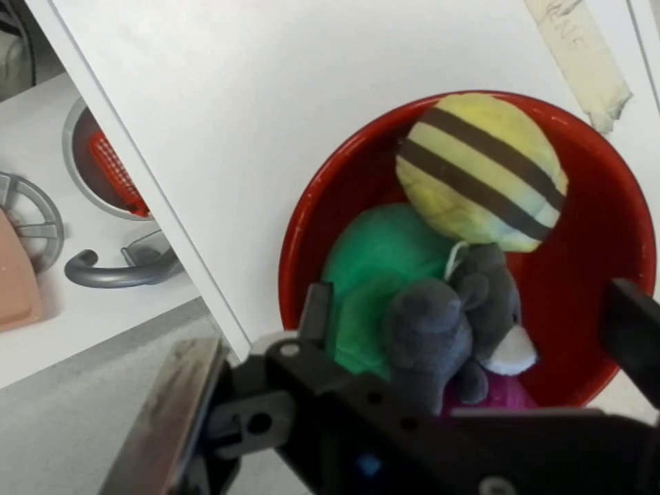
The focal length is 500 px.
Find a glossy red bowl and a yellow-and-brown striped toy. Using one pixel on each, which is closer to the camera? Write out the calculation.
Glossy red bowl: at (598, 246), depth ≈ 22.8 cm
Yellow-and-brown striped toy: at (482, 177), depth ≈ 15.6 cm
Comparison: 15.6 < 22.8
Closer to the camera: yellow-and-brown striped toy
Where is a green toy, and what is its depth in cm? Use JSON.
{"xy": [390, 251], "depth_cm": 19.9}
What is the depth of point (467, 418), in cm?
9.4
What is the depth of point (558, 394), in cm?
23.5
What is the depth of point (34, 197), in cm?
60.3
